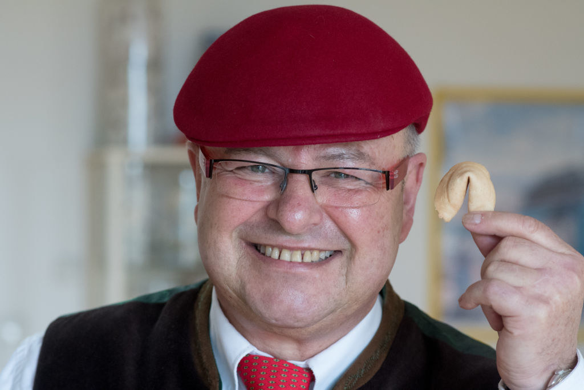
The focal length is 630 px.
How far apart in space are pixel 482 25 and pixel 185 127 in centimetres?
221

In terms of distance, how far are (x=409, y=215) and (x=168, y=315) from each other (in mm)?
566

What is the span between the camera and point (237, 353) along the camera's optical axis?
4.13 feet

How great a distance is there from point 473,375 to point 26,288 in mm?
1977

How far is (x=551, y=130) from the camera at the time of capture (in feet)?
10.0

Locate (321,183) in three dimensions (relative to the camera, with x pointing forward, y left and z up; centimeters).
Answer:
(115, -5, 2)

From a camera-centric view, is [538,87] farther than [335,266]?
Yes

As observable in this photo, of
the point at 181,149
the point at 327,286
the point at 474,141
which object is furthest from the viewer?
the point at 474,141

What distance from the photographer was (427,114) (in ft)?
4.23

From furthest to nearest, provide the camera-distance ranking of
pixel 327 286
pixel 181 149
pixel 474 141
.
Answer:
pixel 474 141 > pixel 181 149 > pixel 327 286

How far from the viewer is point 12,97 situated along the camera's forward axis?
252cm

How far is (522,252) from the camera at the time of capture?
99 centimetres

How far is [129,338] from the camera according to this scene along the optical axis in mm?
1367

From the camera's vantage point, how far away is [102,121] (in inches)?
107

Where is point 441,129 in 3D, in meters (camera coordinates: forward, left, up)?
(2.99, -0.70, 0.31)

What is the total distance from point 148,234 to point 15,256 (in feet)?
1.73

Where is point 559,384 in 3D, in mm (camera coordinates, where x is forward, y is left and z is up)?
(981, -413, -293)

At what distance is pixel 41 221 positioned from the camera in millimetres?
2615

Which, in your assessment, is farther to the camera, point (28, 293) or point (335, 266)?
point (28, 293)

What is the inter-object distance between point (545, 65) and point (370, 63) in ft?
7.27

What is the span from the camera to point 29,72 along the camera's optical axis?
2.56 meters

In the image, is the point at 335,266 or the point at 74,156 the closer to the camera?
the point at 335,266

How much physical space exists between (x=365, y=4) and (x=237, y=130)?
202 centimetres
